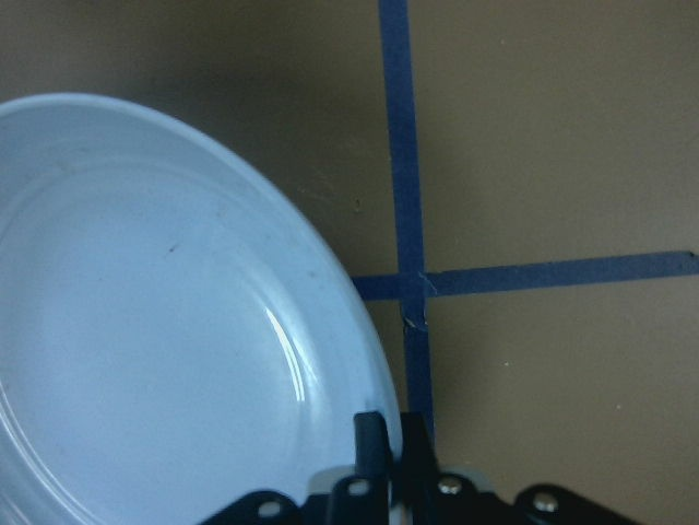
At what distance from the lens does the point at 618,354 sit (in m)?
0.196

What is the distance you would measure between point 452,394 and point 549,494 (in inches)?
3.75

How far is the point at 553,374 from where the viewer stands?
198 mm

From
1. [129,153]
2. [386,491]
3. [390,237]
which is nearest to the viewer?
[386,491]

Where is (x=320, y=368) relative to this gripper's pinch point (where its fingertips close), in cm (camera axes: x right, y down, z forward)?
(-2.3, -2.0, 2.2)

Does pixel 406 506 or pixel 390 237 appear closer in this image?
pixel 406 506

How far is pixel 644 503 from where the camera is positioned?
0.209 meters

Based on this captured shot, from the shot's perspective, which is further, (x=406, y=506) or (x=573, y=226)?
(x=573, y=226)

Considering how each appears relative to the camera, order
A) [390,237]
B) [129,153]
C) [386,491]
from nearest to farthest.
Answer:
[386,491] → [129,153] → [390,237]

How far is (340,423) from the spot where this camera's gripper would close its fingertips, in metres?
0.027

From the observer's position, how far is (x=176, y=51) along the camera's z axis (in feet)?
0.577

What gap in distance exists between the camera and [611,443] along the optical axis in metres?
0.204

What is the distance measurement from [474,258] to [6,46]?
184 mm

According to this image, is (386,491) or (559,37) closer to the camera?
(386,491)

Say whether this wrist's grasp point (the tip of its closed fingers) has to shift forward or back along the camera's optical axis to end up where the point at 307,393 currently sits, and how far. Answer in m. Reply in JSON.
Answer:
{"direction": "forward", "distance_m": 0.026}

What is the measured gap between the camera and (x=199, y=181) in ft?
0.553

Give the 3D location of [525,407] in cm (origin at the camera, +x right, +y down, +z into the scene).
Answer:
(7.0, 5.7, 20.2)

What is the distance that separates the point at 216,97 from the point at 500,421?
16.4 centimetres

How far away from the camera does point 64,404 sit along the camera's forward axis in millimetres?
195

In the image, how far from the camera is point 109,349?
0.190 metres

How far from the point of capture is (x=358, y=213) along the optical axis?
0.187 m

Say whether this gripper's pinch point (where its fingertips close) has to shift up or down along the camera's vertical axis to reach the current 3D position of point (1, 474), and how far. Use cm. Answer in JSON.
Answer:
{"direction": "down", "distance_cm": 2.4}

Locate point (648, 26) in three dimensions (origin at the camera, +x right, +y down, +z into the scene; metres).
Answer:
(0.100, -0.080, 0.170)

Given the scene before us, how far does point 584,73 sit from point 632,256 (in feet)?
0.225

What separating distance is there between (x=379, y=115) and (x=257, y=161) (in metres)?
0.047

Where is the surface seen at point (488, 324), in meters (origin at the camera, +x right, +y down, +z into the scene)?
(0.053, 0.023, 0.195)

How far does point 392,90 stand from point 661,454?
0.179 meters
